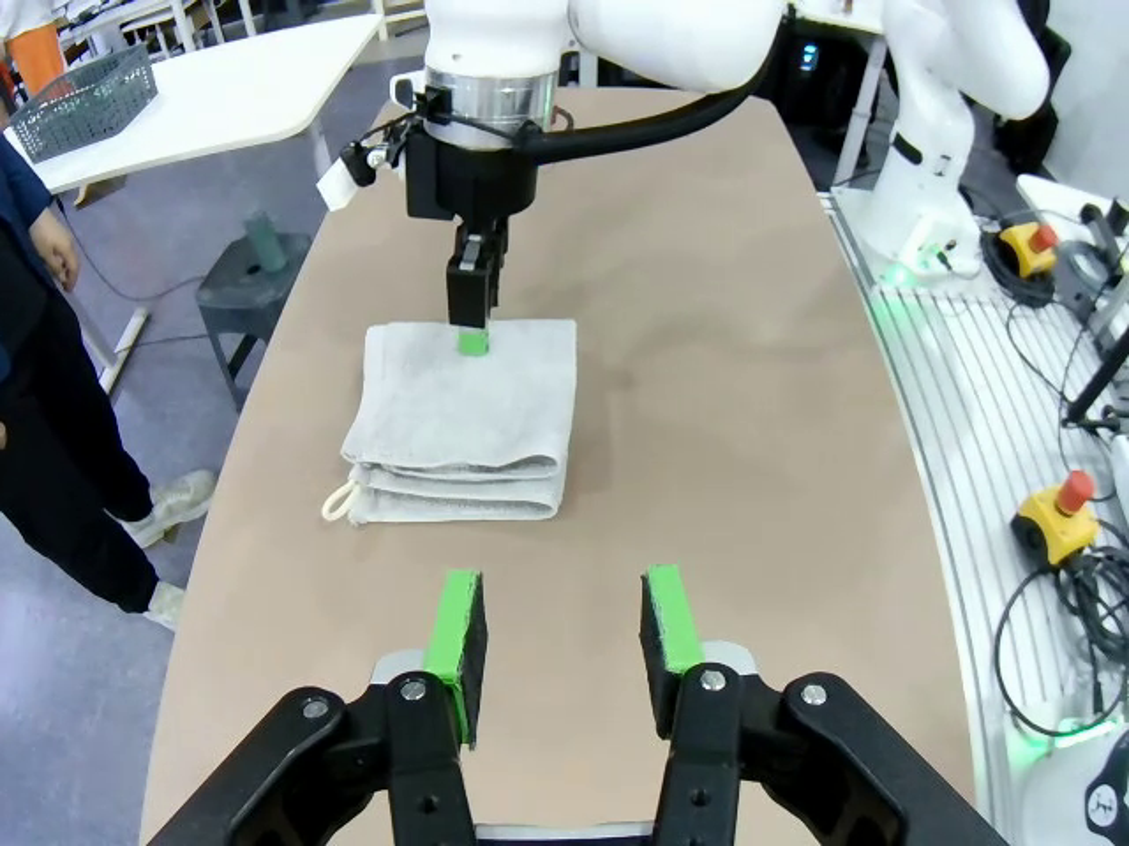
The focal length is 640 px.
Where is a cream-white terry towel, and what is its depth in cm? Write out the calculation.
Location: (456, 436)
Endpoints: (355, 422), (570, 422)
Size in the image = 570 - 355 = 215 px
Physical size ≈ 18.1 cm
Depth = focal length × physical size / size in the image = 640 × 18.1 / 215 = 53.9 cm
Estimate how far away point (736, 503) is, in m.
0.479
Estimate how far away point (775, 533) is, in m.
0.463
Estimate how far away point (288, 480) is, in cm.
49.7
